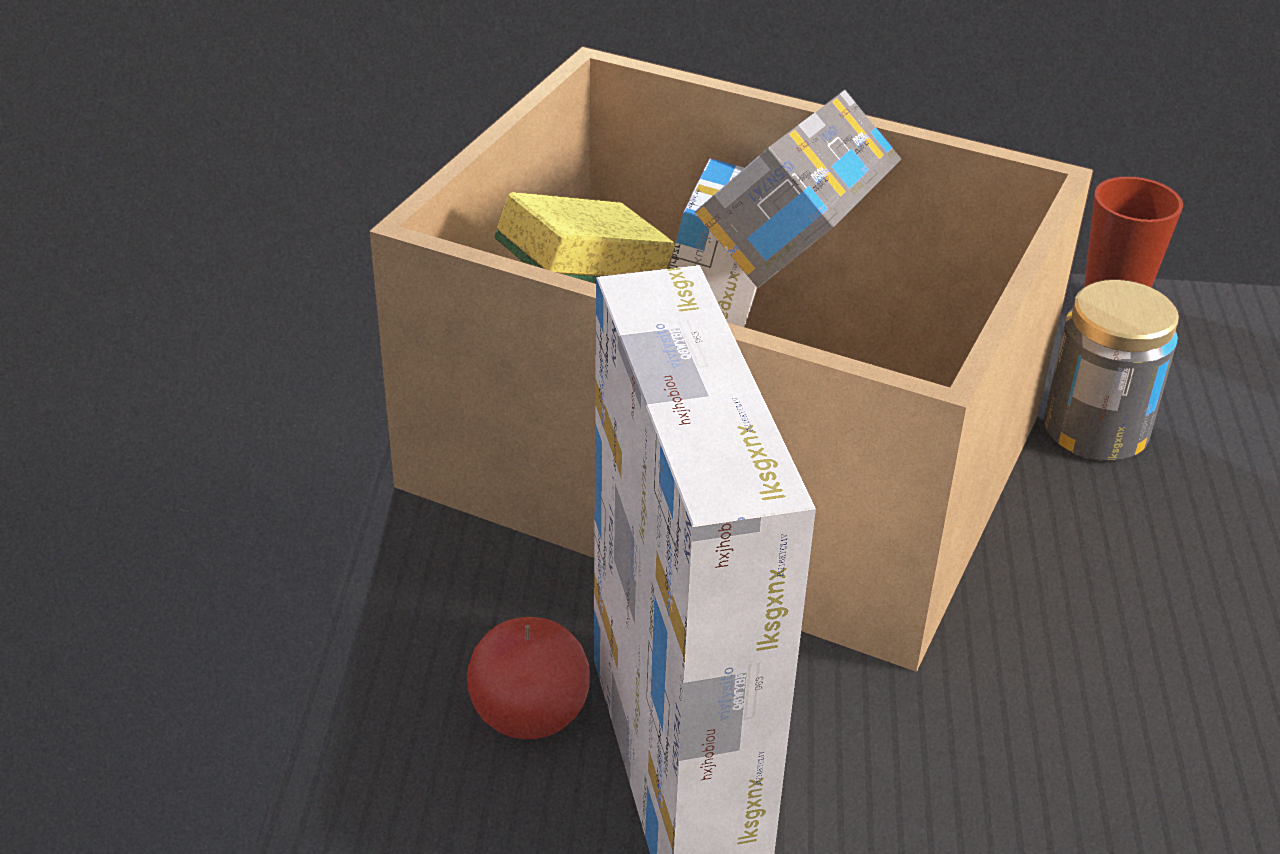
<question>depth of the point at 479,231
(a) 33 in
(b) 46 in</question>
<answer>(b)</answer>
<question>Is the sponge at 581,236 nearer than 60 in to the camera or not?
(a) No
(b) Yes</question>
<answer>(b)</answer>
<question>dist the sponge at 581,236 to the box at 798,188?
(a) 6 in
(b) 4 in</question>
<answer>(a)</answer>
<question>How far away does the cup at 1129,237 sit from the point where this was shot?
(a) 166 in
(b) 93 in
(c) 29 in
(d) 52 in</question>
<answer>(d)</answer>
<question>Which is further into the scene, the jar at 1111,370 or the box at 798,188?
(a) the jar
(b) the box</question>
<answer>(a)</answer>
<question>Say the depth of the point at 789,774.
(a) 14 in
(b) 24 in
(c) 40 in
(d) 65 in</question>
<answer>(c)</answer>
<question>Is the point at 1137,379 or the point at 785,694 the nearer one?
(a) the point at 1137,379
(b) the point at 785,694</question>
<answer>(b)</answer>
